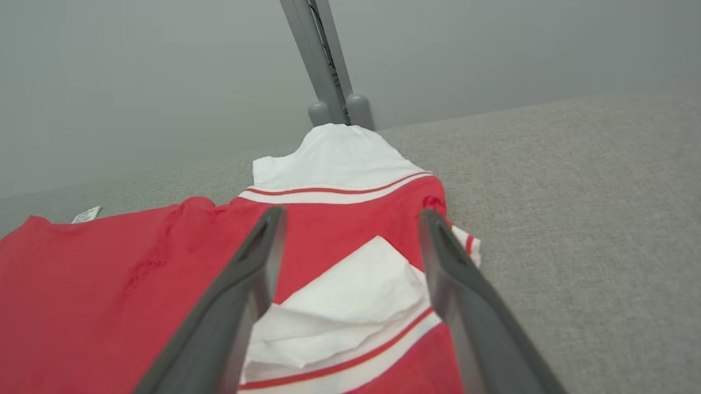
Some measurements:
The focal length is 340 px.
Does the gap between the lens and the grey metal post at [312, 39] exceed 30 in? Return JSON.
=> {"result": false}
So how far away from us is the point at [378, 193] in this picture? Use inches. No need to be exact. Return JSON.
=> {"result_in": 10}
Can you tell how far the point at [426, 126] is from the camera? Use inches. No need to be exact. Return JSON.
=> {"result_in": 13}
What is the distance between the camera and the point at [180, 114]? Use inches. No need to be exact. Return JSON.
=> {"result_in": 25}
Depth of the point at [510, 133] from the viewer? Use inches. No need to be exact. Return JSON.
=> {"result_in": 11}
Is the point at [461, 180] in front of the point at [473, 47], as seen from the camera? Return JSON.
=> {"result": true}
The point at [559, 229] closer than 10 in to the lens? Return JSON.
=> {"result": true}
